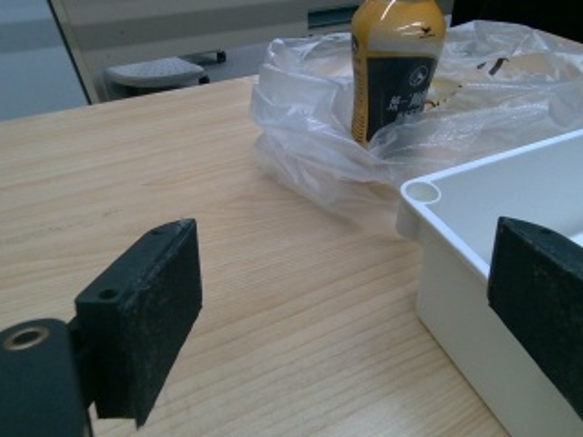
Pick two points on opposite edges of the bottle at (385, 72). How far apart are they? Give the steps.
Actual size ≈ 4.9 cm
Edge pixels: (354, 72), (432, 72)
Size in the image = 432 - 354 = 78 px
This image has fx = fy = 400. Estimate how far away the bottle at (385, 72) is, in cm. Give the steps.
Depth = focal length · actual size / size in the image = 400 · 4.9 / 78 = 25.1 cm
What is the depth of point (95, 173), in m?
0.341
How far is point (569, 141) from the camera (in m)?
0.224
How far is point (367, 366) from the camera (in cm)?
20.9
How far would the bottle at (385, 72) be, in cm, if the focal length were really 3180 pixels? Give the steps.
Depth = focal length · actual size / size in the image = 3180 · 4.9 / 78 = 199.8 cm
